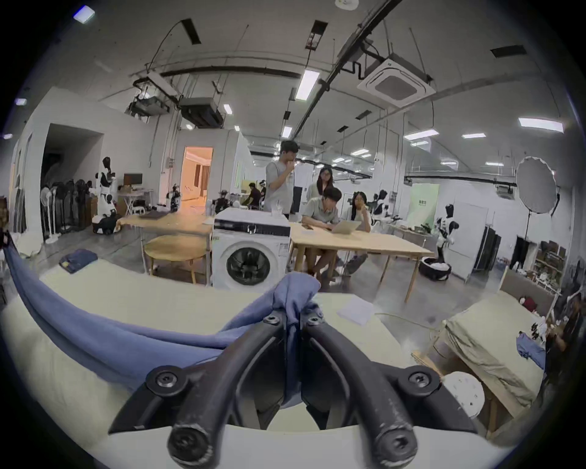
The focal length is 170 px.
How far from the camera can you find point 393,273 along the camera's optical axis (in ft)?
9.491

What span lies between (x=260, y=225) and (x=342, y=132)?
31.267ft

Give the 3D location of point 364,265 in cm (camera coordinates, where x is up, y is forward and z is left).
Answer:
(-60.0, 315.6, -139.7)

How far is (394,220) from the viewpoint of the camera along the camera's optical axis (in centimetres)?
372.2

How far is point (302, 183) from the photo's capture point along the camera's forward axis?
813.0cm

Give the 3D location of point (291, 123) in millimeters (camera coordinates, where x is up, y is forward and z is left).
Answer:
(5837, 7913, 52)

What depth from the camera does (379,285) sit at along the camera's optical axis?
7.679ft

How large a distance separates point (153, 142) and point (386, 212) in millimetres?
7301

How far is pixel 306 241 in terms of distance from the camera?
1.324 meters

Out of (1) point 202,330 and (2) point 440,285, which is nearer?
(1) point 202,330

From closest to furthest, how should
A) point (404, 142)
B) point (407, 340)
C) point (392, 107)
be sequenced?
point (407, 340)
point (392, 107)
point (404, 142)

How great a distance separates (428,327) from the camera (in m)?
1.368

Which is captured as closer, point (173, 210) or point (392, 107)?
point (173, 210)

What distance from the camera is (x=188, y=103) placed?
3.357m

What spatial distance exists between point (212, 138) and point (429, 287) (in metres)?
7.341

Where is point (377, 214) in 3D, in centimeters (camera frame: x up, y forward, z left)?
(48.8, 383.3, -201.6)

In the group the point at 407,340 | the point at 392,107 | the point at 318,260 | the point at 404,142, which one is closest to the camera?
the point at 407,340

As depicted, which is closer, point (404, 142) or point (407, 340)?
point (407, 340)

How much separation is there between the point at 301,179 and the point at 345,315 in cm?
794.9

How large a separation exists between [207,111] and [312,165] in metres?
5.446

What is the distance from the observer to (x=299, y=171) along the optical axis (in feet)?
26.269

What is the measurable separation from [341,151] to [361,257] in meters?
7.679

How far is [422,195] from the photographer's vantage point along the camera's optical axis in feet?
12.754
